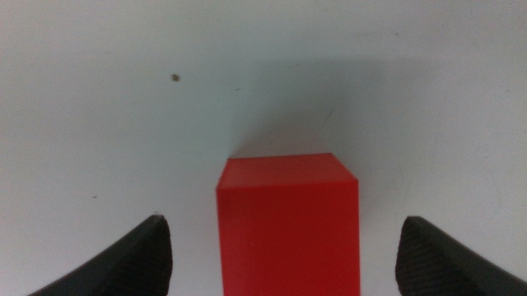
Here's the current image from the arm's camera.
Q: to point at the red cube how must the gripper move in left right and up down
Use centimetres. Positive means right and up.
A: (0.2, 1.6)
